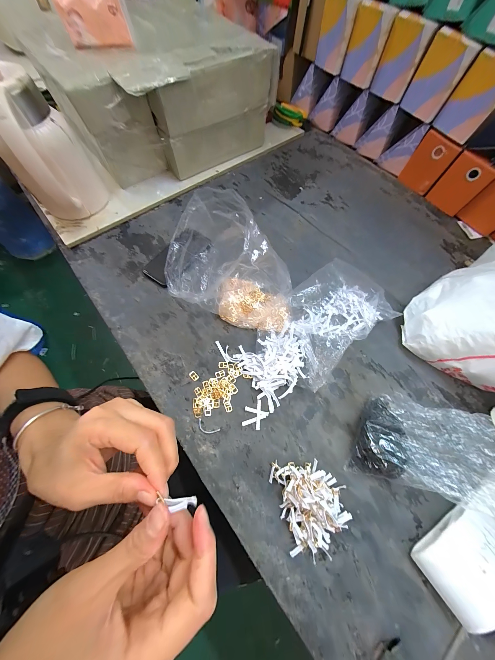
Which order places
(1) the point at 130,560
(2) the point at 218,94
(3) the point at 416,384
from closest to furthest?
(1) the point at 130,560 → (3) the point at 416,384 → (2) the point at 218,94

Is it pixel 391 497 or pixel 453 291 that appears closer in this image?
pixel 391 497

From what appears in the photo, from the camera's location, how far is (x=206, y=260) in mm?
355

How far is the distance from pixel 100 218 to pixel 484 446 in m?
0.871

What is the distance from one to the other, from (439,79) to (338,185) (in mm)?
257

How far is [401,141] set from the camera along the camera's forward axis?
58.2 centimetres

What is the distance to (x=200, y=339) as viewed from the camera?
1.428 feet

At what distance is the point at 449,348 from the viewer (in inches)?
15.21

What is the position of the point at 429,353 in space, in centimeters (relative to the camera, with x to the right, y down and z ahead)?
(35.5, 4.5, 41.3)

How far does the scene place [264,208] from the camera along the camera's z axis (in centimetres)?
56.7

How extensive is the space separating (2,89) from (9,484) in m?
0.606

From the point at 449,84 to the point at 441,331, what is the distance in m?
0.554

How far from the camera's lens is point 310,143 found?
690 mm

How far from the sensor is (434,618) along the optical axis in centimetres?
27.1

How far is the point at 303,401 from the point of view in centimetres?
39.6

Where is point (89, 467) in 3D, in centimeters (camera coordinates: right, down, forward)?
(-11.6, 10.1, 15.5)

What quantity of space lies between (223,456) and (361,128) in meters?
0.947

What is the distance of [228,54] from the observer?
0.495 m

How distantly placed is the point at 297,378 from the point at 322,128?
2.758 feet

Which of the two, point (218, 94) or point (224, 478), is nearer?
point (224, 478)

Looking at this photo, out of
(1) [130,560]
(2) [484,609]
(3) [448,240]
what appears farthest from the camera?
(3) [448,240]

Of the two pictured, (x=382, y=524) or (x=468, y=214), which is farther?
(x=468, y=214)

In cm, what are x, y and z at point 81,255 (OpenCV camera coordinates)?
(-40.4, -18.2, 51.6)
